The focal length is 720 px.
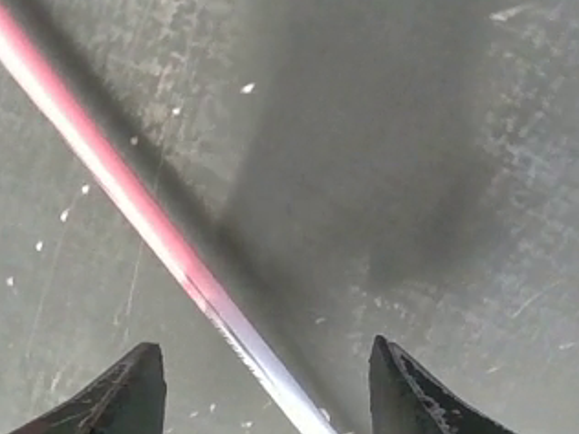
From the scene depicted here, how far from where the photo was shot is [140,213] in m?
0.152

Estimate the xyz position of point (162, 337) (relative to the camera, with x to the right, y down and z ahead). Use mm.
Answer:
(-31, 30, 176)

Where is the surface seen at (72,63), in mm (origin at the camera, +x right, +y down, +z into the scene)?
(-45, -32, 149)

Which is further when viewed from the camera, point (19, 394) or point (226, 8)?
point (19, 394)

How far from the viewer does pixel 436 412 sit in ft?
0.337

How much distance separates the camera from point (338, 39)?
142 mm

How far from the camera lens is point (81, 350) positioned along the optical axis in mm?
180

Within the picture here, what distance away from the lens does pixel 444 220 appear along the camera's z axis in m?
0.156

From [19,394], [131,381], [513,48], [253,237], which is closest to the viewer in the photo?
[131,381]

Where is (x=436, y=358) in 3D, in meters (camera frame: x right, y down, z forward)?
(0.035, 0.034, 0.170)

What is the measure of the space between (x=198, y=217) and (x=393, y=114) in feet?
0.158

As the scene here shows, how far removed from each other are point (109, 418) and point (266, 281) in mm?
71

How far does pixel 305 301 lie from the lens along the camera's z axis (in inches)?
6.59

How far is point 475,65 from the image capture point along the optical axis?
5.57 inches

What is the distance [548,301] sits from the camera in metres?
0.161

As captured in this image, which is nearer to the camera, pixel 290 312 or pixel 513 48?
pixel 513 48

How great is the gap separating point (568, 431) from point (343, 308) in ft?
0.215

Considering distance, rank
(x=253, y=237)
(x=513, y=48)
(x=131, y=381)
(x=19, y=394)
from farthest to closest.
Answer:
(x=19, y=394), (x=253, y=237), (x=513, y=48), (x=131, y=381)

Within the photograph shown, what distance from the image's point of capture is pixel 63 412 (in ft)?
0.332

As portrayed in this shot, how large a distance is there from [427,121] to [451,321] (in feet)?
0.158

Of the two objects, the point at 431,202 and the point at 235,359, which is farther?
the point at 235,359

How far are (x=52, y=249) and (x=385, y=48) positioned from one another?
89mm

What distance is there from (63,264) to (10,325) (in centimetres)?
2.5
